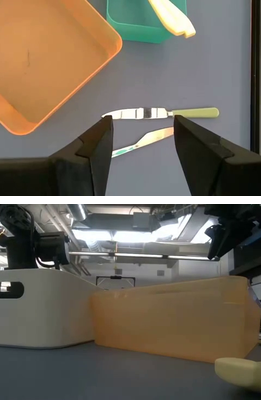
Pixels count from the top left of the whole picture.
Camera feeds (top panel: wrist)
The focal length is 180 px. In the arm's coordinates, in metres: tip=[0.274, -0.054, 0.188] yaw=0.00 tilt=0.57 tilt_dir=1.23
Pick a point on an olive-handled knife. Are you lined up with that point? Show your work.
Olive-handled knife: pixel (161, 113)
Going straight down, the gripper lands at: (106, 128)
Gap right in the image ≈ 0.099 m
Gap up in the image ≈ 0.026 m
Image right, in the arm's axes = (cos(yaw), sin(yaw)) = (cos(0.00), sin(0.00)) = (1.000, 0.000)
Image up, in the arm's axes = (-sin(yaw), cos(yaw)) = (0.000, 1.000)
Move = gap right × image right + gap up × image up = 0.099 × (1.000, 0.000) + 0.026 × (0.000, 1.000) = (0.099, 0.026) m
Target = tip + move = (0.274, -0.054) + (0.099, 0.026) = (0.373, -0.028) m
Length of the move = √(0.099² + 0.026²) = 0.102 m
Lined up (within 0.02 m)? 0.102 ≥ 0.02, so no
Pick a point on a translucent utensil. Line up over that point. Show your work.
Translucent utensil: pixel (142, 143)
Going straight down, the gripper lands at: (106, 128)
Gap right in the image ≈ 0.062 m
Gap up in the image ≈ -0.026 m
Image right, in the arm's axes = (cos(yaw), sin(yaw)) = (cos(0.00), sin(0.00)) = (1.000, 0.000)
Image up, in the arm's axes = (-sin(yaw), cos(yaw)) = (0.000, 1.000)
Move = gap right × image right + gap up × image up = 0.062 × (1.000, 0.000) + (-0.026) × (0.000, 1.000) = (0.062, -0.026) m
Target = tip + move = (0.274, -0.054) + (0.062, -0.026) = (0.336, -0.080) m
Length of the move = √(0.062² + (-0.026)²) = 0.067 m
Lined up before the move (within 0.02 m)? 0.067 ≥ 0.02, so no
